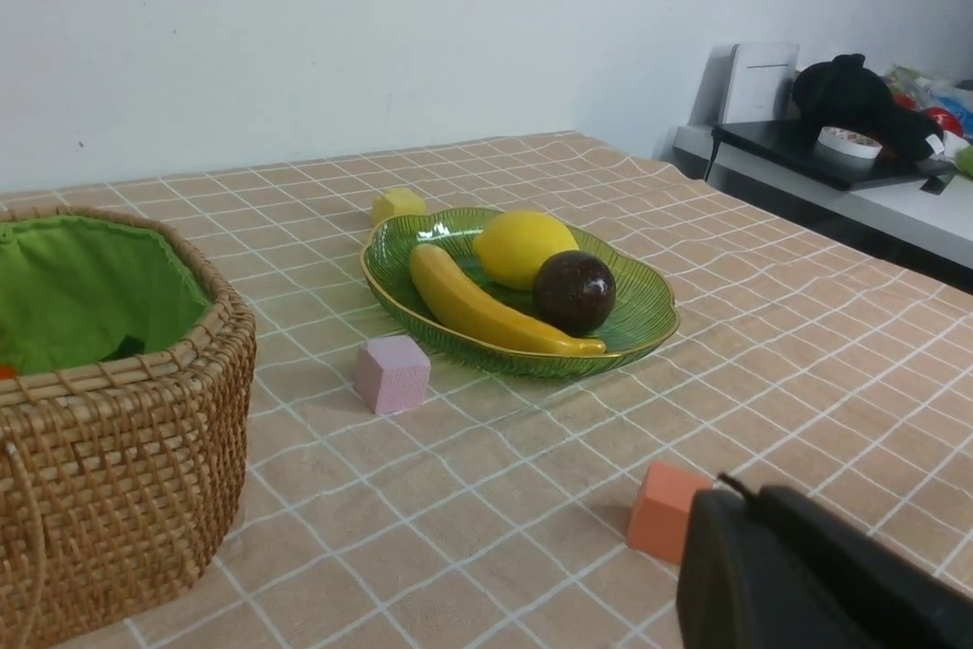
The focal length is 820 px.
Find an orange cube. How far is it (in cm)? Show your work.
Position in the image: (661, 511)
Endpoints: (649, 555), (683, 469)
Size in pixels = √((683 − 649)² + (555 − 469)²) = 92 px
Real size ≈ 5.1 cm
Distance = focal length × real size / size in pixels = 820 × 5.1 / 92 = 45.5 cm
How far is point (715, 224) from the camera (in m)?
0.961
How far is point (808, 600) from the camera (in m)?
0.088
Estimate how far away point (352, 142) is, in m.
0.977
